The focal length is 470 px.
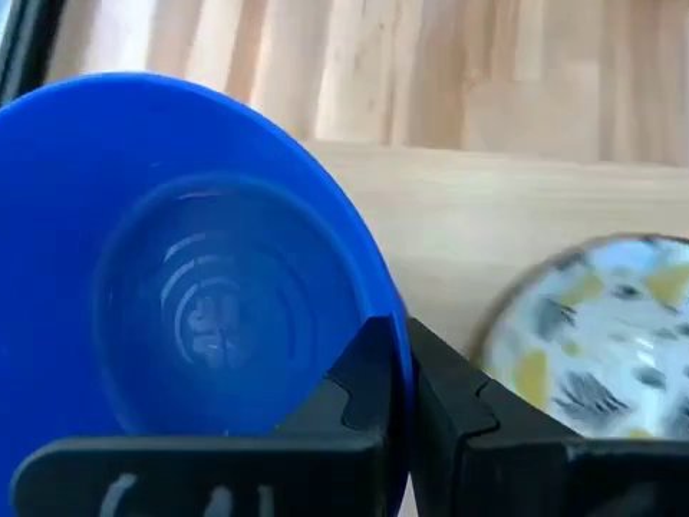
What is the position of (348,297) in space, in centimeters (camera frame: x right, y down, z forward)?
(0.1, 1.1, 12.7)

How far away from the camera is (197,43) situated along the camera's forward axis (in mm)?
282

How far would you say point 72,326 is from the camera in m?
0.14

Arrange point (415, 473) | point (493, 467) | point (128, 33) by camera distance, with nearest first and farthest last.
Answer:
point (493, 467), point (415, 473), point (128, 33)

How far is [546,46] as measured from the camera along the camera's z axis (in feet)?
0.86

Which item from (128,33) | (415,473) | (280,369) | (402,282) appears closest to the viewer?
(415,473)

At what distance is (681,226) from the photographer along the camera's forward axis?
0.731ft

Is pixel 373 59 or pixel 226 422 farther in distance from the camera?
pixel 373 59

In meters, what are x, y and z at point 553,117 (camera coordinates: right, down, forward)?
(0.117, -0.079, 0.256)

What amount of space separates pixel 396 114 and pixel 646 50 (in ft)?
0.48

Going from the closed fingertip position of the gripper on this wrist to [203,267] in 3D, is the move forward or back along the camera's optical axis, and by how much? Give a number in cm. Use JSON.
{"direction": "forward", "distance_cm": 2.7}

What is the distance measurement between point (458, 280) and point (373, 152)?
7.8 cm

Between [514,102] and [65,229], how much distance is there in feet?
0.75

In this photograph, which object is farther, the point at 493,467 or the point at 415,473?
the point at 415,473

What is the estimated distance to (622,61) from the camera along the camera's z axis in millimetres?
258

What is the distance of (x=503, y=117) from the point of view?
257 millimetres

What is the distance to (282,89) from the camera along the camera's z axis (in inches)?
10.73

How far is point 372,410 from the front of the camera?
2.49 inches

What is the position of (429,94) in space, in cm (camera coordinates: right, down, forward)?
(4.9, -9.3, 26.3)

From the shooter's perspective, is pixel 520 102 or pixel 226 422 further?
pixel 520 102

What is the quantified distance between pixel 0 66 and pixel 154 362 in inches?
9.85

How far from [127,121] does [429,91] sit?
19.4 cm

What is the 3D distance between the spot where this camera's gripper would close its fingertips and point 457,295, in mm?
121

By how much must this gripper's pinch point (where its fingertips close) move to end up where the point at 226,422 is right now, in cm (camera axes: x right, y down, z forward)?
(-4.9, 2.9, 3.1)

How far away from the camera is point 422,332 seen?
3.74 inches

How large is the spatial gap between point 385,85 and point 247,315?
18.2 cm

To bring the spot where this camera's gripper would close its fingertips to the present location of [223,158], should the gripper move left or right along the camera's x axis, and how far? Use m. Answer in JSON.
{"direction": "left", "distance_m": 0.044}
